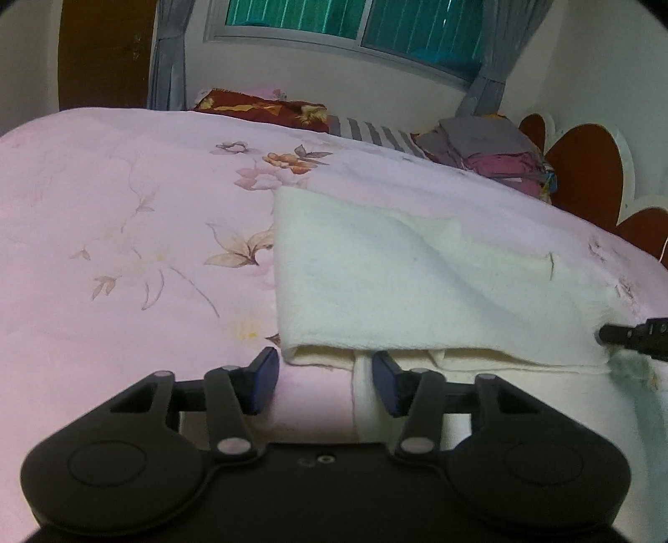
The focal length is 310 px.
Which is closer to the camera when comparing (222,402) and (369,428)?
(222,402)

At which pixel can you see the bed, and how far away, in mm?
(104, 209), 191 mm

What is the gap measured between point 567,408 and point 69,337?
1.006 feet

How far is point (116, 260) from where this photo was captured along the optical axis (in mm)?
161

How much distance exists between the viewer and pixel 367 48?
4.374 feet

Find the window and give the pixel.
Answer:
[354,29]

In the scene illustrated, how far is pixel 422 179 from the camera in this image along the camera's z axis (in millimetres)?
363

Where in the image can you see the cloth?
(397, 272)

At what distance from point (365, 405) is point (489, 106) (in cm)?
194.9

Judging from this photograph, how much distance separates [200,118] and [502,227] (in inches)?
16.62

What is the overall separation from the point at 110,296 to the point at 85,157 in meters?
0.228

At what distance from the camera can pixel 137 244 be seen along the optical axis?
17.5 cm

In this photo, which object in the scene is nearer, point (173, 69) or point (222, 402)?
point (222, 402)

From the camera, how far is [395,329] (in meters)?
0.155

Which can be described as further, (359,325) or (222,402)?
(359,325)

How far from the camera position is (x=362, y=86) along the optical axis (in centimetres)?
146.3

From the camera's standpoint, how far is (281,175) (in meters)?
0.277

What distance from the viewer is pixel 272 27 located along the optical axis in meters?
1.238

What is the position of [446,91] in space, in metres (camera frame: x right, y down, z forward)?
(0.688, -1.117, 1.457)

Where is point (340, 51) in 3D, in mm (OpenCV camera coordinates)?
(62, -1256, 1336)
